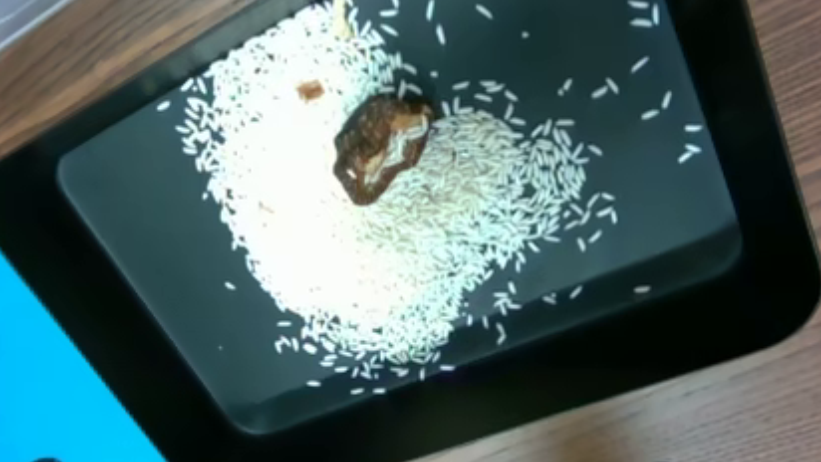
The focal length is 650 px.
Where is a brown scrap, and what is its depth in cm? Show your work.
Location: (381, 140)
Opposite edges: (339, 178), (425, 100)
Size in the image = √((425 - 339)² + (178 - 100)²) = 116 px
Actual size ≈ 4.2 cm
Depth = focal length × actual size / size in the image = 650 × 4.2 / 116 = 23.5 cm
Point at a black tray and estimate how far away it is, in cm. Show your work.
Location: (756, 293)
Opposite edges: (42, 300), (764, 73)
Size in the image = √((764 - 42)² + (300 - 73)²) = 757 px
Actual size ≈ 27.2 cm
Depth = focal length × actual size / size in the image = 650 × 27.2 / 757 = 23.4 cm
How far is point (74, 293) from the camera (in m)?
0.278
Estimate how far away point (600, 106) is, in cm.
23.7
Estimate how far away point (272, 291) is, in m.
0.290
